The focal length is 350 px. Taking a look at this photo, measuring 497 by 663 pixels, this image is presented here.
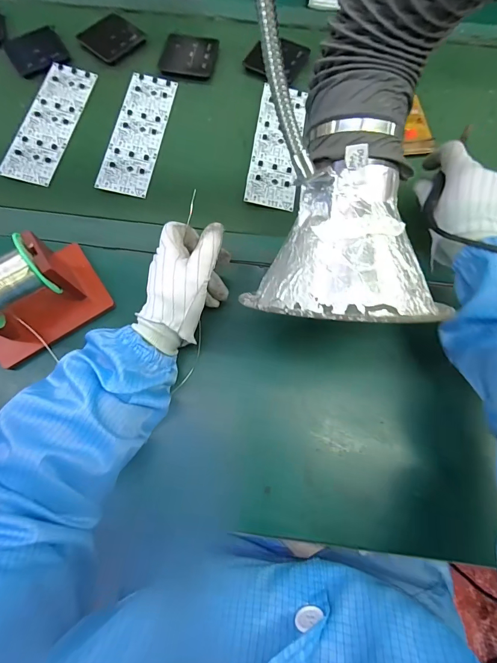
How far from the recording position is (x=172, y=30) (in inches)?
21.88

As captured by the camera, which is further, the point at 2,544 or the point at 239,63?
the point at 239,63

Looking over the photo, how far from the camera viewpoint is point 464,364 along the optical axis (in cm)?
34.0

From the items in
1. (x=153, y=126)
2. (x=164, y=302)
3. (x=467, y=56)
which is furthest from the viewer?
(x=467, y=56)

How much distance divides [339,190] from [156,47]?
496 millimetres

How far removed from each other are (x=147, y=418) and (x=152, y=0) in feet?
2.399

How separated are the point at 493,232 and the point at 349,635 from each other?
0.363 metres

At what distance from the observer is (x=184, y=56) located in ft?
1.761

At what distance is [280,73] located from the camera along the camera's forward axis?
21.2 cm

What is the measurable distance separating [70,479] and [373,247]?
1.017ft

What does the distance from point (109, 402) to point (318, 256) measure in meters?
0.226

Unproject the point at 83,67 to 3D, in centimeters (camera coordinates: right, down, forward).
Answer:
(-25.4, -40.7, 53.2)

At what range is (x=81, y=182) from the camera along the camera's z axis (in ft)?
1.530

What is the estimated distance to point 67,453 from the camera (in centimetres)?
29.4

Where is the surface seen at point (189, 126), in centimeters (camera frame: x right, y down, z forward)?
(-8.7, -30.3, 50.9)

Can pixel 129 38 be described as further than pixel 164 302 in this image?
Yes

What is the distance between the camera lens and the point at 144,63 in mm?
533

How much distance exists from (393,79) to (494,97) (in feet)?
1.444

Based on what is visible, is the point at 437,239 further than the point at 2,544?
Yes

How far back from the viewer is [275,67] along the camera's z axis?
0.690 feet

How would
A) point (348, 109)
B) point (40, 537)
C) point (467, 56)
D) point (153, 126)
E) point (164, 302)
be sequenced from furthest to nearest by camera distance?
point (467, 56) → point (153, 126) → point (164, 302) → point (40, 537) → point (348, 109)

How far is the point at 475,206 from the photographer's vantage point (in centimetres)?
35.3

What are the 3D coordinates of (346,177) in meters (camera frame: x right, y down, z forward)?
(0.071, -0.113, 0.252)
